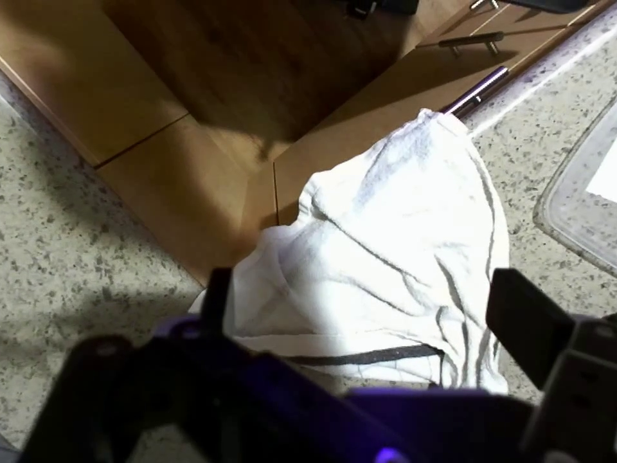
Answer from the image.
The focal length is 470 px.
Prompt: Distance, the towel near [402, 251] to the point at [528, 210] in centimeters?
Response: about 12.2 centimeters

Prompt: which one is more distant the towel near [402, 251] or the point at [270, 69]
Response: the point at [270, 69]

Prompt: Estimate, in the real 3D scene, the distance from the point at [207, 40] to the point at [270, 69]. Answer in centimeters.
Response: about 17.7 centimeters

